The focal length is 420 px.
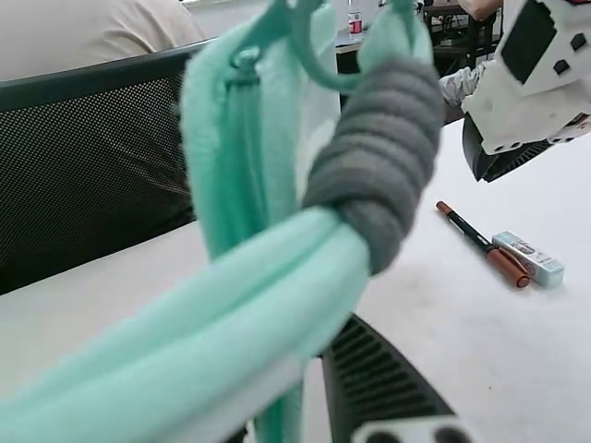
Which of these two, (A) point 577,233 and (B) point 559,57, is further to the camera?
(A) point 577,233

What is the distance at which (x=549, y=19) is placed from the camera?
17.2 centimetres

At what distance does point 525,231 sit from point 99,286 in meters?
0.370

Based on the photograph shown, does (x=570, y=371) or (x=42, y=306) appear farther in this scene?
(x=42, y=306)

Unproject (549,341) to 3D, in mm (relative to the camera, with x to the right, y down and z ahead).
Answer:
(145, 70, 239)

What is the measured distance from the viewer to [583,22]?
0.545ft

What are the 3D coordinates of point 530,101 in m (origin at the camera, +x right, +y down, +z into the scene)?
(0.115, -0.057, 0.205)

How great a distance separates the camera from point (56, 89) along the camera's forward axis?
1.478ft

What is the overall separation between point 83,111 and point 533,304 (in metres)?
0.480

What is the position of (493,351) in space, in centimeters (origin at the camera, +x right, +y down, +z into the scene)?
(11.4, 7.7, 24.2)

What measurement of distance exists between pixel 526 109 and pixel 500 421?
0.511 ft

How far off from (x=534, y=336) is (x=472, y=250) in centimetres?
8.6

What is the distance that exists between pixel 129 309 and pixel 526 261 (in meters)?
0.306

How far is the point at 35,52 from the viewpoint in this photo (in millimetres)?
521

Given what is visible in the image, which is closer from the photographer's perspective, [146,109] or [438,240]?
[438,240]

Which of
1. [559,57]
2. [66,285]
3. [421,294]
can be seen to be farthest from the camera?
[66,285]

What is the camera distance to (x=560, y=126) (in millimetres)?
215

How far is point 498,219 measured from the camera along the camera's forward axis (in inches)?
13.38

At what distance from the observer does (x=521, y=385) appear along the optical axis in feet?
0.726

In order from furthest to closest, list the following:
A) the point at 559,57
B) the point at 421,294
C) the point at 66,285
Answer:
1. the point at 66,285
2. the point at 421,294
3. the point at 559,57

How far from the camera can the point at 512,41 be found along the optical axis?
0.194m

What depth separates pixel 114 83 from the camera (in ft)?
1.590

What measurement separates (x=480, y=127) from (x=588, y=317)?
0.425 ft
